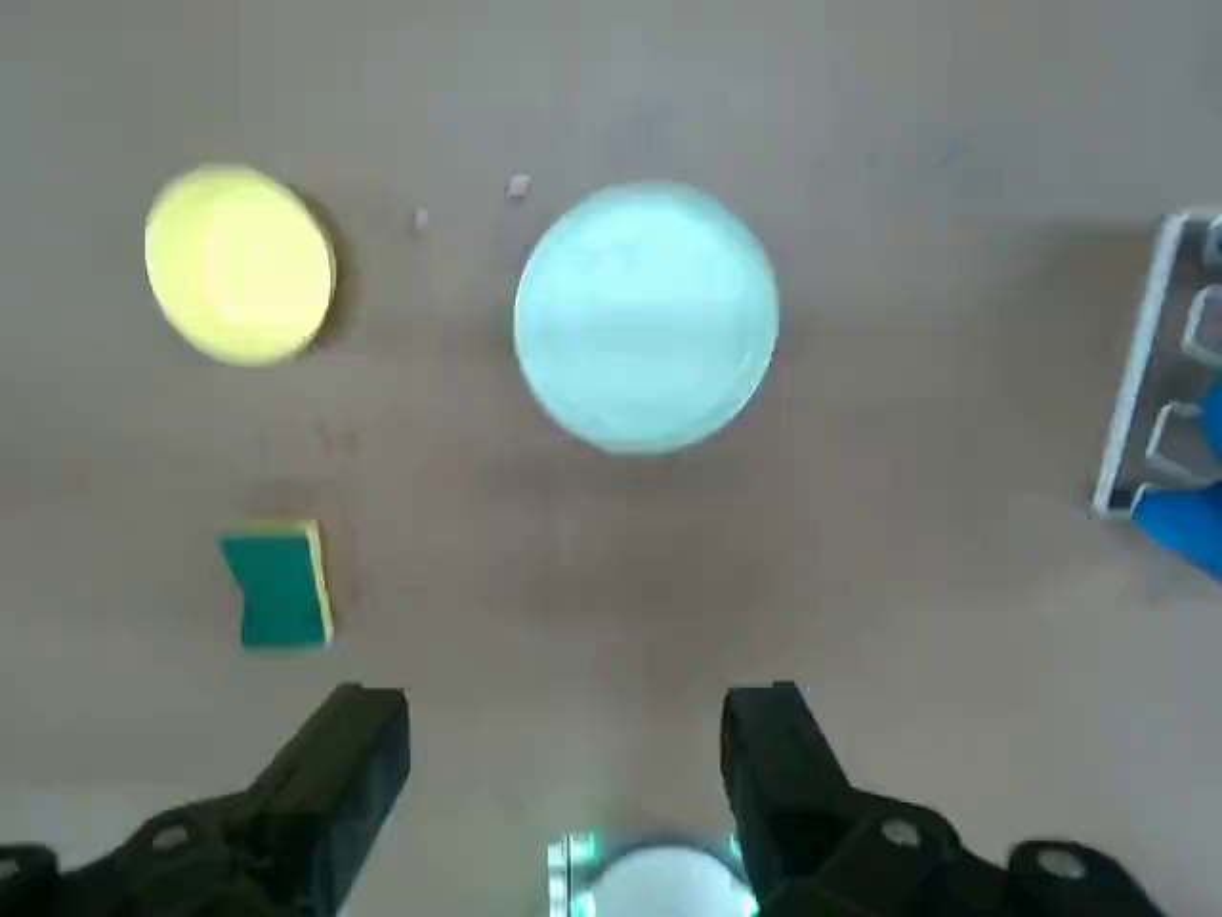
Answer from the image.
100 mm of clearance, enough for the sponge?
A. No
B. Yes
B
